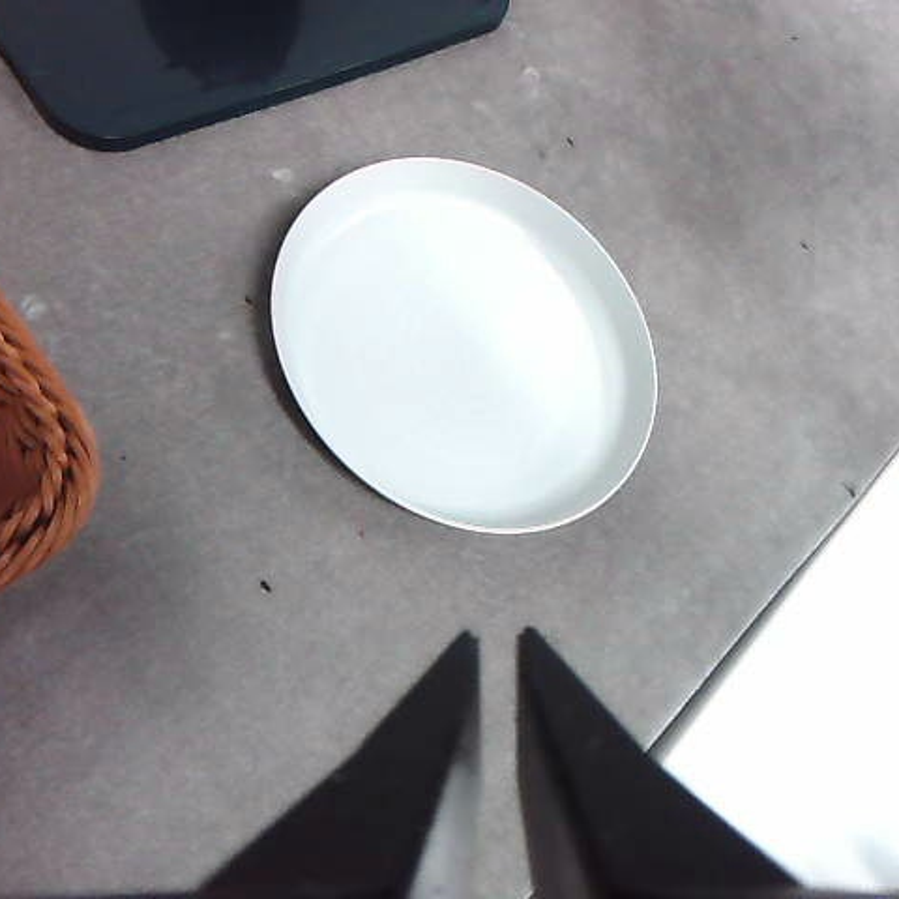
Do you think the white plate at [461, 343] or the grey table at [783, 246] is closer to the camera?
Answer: white plate
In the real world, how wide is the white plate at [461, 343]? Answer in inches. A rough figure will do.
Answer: 7
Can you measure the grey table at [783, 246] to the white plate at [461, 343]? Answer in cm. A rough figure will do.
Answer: 25
